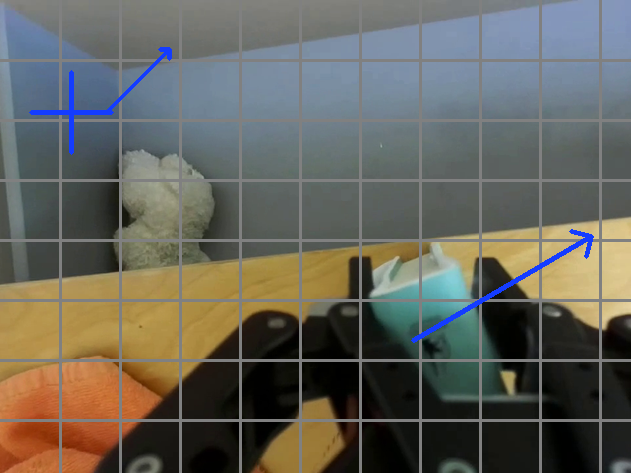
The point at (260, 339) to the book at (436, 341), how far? 5.1 centimetres
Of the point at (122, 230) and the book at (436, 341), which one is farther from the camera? the point at (122, 230)
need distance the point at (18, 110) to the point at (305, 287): 29.5 centimetres
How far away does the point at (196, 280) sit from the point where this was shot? 29.3 centimetres
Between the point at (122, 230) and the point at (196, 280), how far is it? 23.3 centimetres
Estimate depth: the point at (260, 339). 11.2 centimetres
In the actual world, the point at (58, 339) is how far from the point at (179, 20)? 31.1 centimetres
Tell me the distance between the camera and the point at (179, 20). 46.1 centimetres
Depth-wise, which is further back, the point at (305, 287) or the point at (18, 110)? the point at (18, 110)
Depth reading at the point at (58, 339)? 30.7 centimetres
